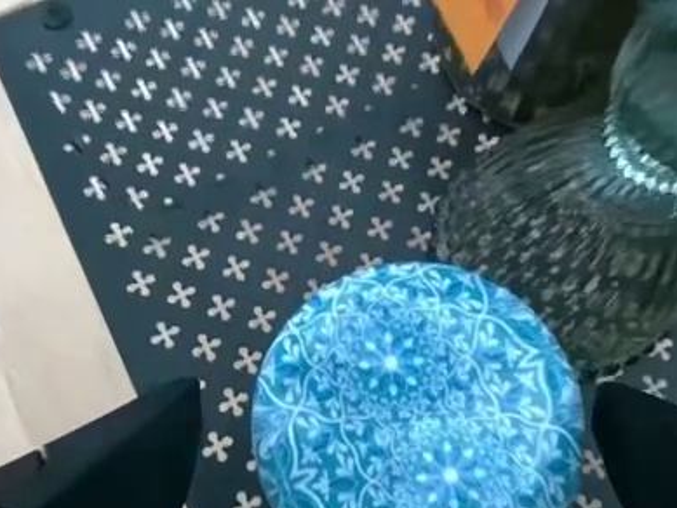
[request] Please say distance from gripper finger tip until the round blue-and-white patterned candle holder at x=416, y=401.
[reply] It measures 0.005 metres.
